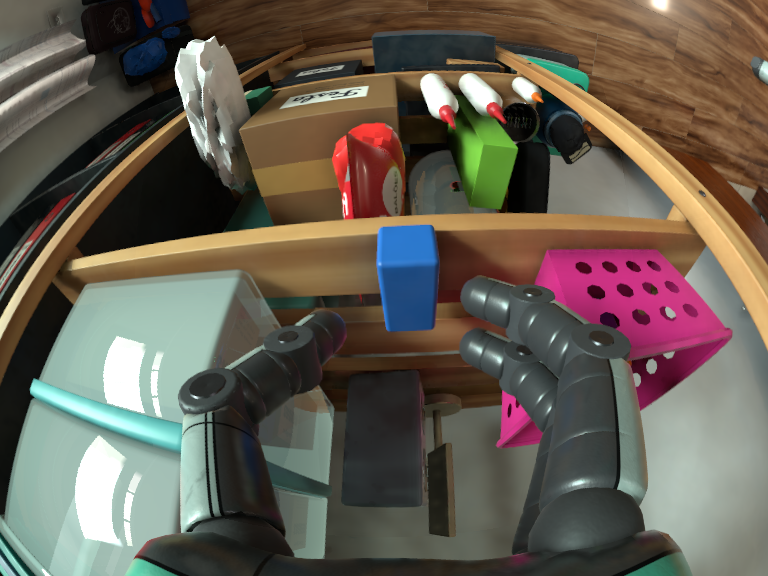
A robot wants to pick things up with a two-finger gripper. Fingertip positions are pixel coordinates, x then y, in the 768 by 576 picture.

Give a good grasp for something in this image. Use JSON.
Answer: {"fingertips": [[364, 272], [453, 268]]}

